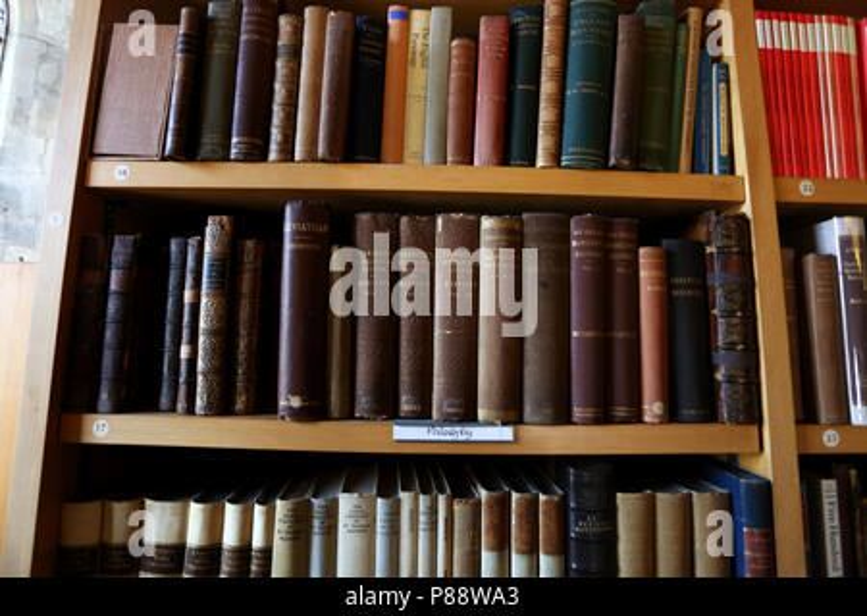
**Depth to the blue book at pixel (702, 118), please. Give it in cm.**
Roughly 69.8cm

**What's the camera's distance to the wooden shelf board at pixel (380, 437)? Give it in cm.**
Roughly 63.2cm

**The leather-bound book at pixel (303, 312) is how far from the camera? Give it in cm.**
Roughly 63.9cm

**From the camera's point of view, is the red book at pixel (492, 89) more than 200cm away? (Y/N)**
N

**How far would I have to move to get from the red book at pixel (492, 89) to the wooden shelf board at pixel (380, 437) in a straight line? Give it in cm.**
Roughly 43.3cm

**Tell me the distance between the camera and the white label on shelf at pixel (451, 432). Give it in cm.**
Roughly 62.8cm

